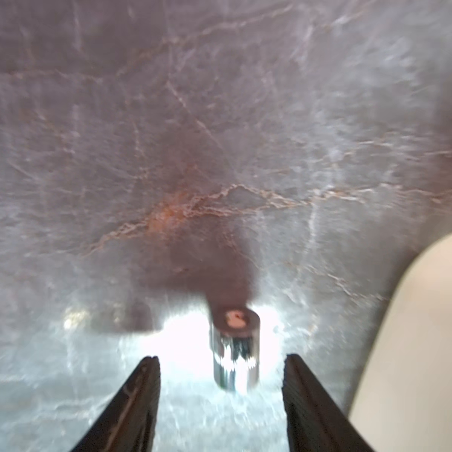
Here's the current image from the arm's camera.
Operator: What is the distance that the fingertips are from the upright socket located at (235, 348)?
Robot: 0.9 cm
